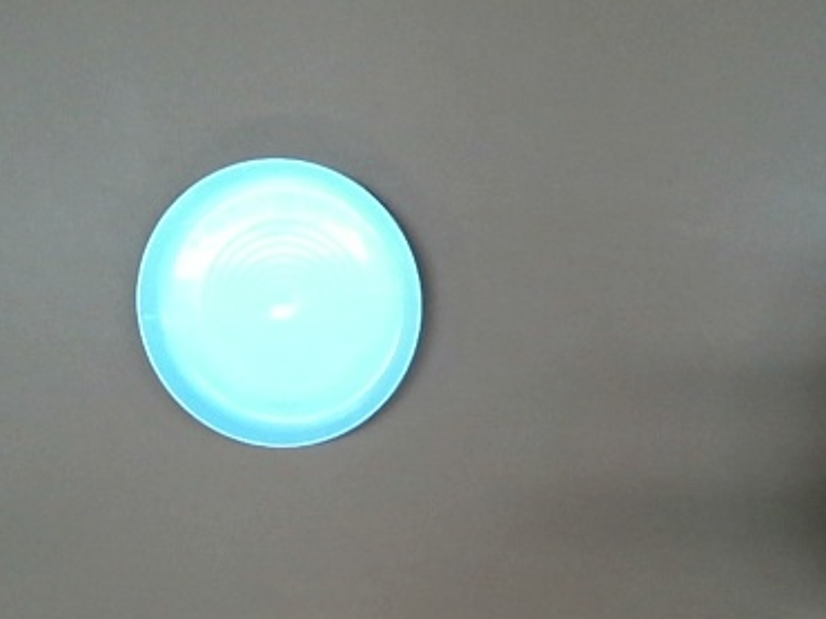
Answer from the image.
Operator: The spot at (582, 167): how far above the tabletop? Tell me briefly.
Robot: The spot at (582, 167) is 0.000 m above the tabletop.
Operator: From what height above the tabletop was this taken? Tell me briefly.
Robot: The camera is 0.579 m above the tabletop.
